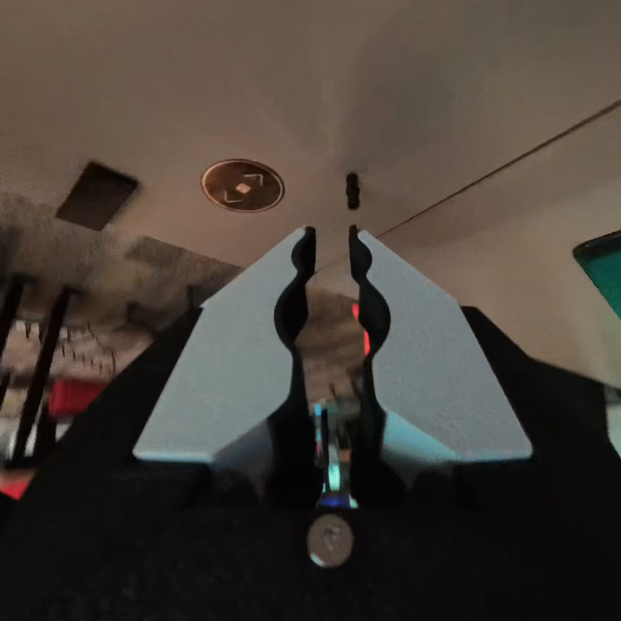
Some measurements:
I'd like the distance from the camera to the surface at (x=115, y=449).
about 70 mm

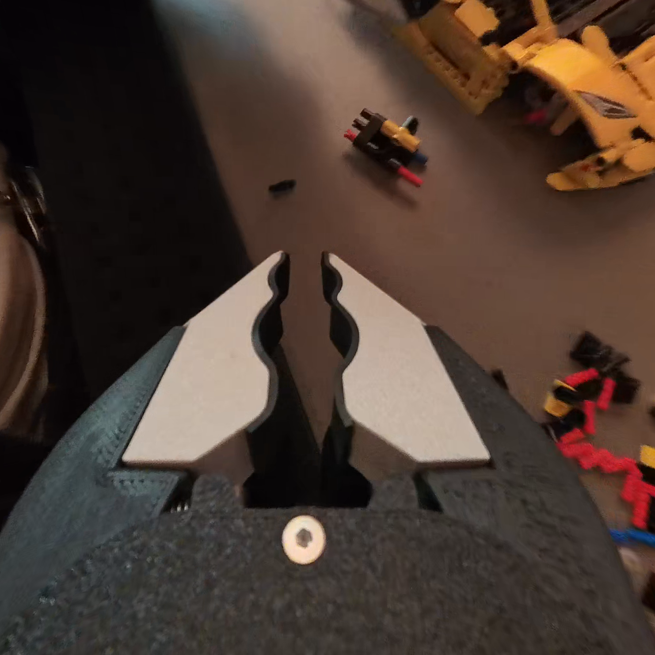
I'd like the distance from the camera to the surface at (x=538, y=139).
about 212 mm

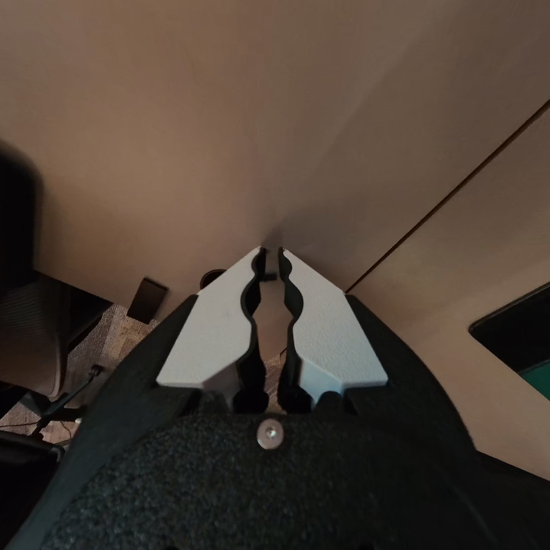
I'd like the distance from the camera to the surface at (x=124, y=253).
about 159 mm

